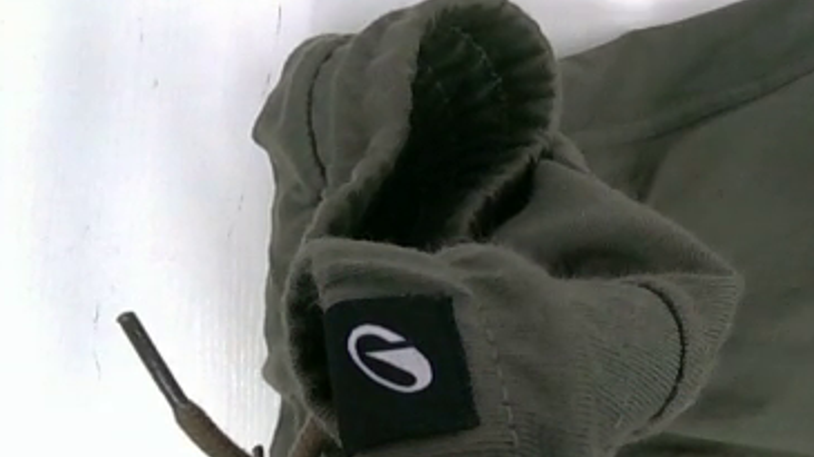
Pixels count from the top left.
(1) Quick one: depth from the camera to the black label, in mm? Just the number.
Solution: 96
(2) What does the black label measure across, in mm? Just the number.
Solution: 15
